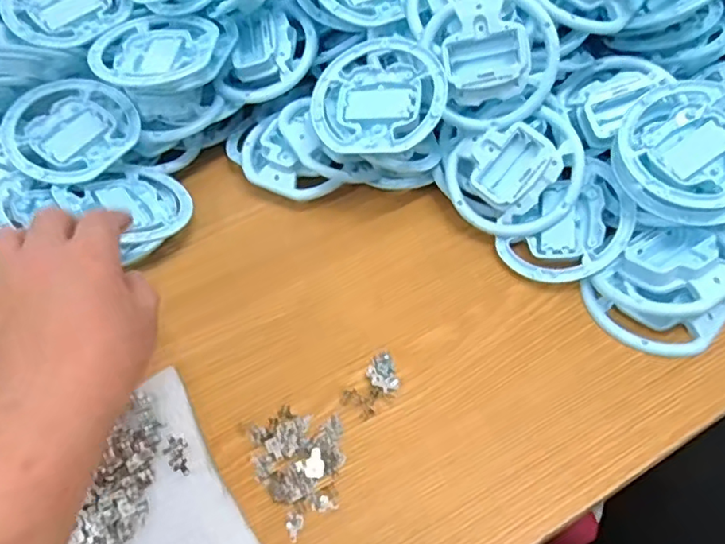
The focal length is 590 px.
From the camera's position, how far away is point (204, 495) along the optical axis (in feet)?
1.188

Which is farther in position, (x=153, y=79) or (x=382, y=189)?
(x=382, y=189)

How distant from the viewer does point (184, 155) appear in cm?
55.1

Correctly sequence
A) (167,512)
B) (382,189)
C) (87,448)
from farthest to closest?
(382,189) → (167,512) → (87,448)

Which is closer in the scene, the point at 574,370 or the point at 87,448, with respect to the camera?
the point at 87,448

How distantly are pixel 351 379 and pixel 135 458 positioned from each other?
5.87 inches

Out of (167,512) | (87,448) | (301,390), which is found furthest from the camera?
(301,390)

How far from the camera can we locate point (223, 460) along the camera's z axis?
380 mm

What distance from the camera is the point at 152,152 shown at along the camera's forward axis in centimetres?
54.5

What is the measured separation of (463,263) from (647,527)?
0.957ft

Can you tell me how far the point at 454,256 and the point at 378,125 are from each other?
121 mm

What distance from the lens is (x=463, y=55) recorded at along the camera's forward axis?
0.443m

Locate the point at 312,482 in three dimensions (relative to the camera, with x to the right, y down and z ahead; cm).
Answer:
(-3.1, 13.1, 36.7)

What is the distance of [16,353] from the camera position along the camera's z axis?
277mm

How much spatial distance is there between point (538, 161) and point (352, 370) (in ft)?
0.699

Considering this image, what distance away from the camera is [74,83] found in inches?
20.17

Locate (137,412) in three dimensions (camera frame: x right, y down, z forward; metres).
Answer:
(-0.152, 0.095, 0.398)

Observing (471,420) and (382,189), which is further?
(382,189)

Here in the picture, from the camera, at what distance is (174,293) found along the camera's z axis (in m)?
0.474

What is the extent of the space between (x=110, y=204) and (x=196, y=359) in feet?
0.535

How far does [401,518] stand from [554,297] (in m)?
0.204

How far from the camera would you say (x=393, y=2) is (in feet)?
1.627

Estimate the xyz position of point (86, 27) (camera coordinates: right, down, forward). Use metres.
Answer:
(-0.241, -0.213, 0.512)
